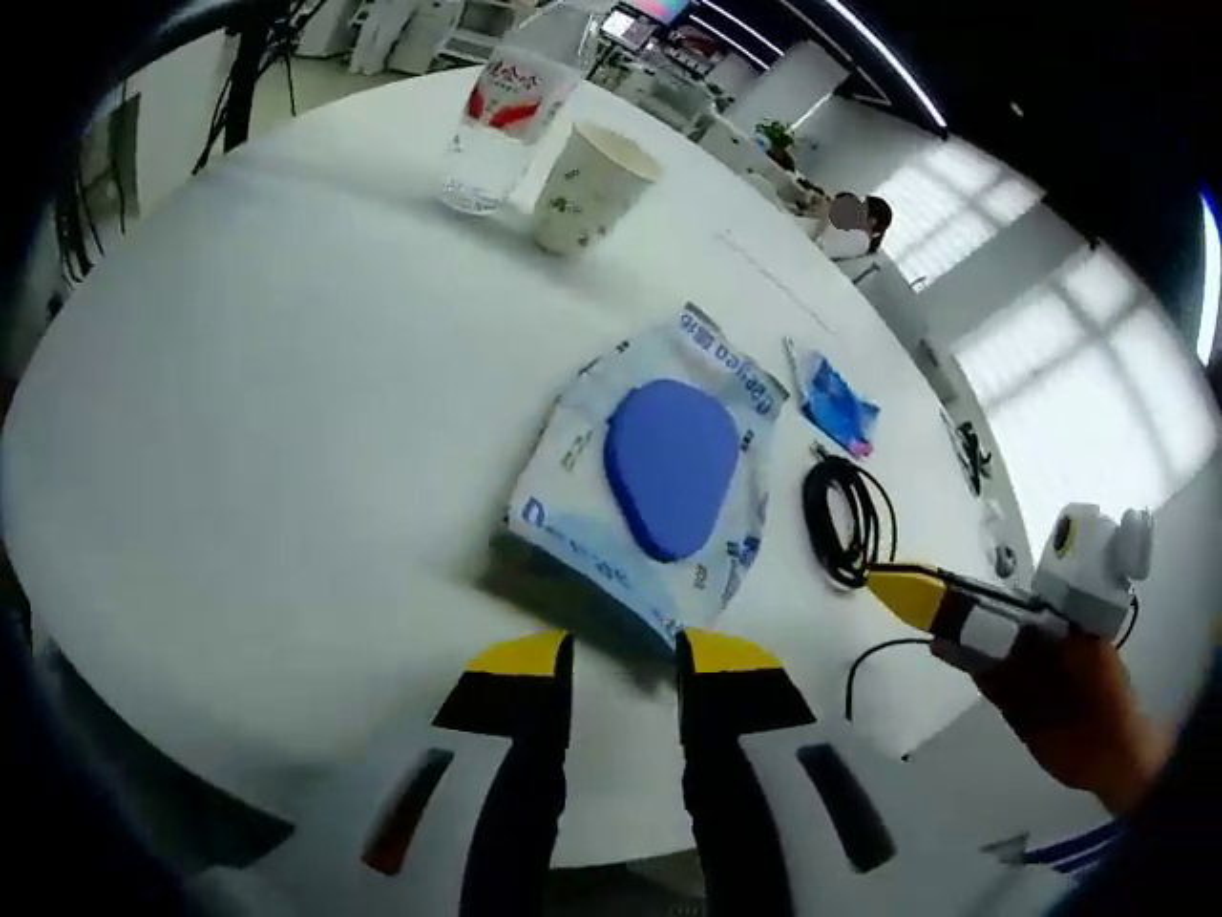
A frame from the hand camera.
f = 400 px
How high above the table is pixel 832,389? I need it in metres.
0.018
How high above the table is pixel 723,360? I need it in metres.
0.021
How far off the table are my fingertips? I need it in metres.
0.035
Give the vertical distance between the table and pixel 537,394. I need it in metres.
0.000
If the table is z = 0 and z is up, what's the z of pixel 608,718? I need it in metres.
0.000
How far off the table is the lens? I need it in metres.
0.148
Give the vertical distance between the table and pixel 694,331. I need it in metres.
0.019
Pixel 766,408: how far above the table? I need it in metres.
0.017
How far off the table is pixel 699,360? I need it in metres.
0.015
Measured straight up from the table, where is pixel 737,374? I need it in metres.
0.021
